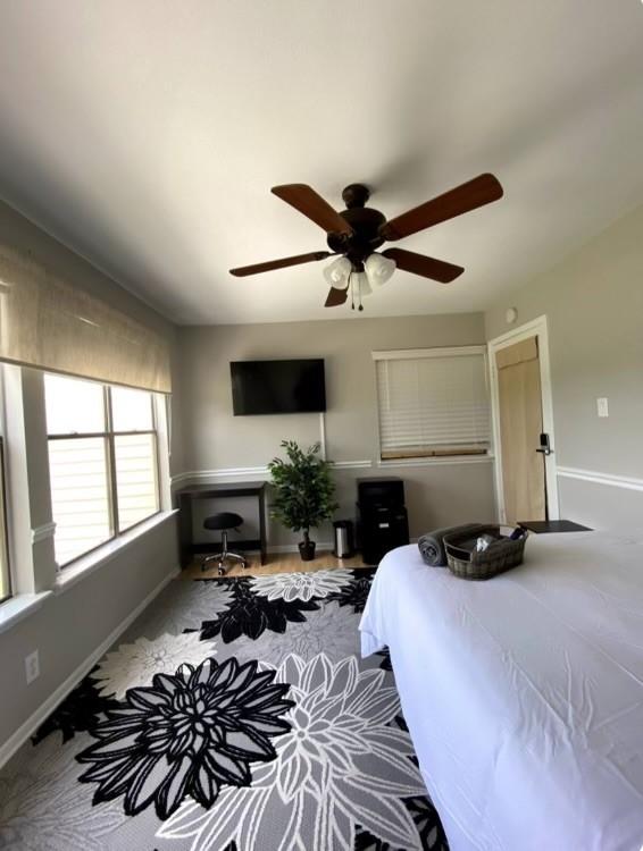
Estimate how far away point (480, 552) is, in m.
1.429
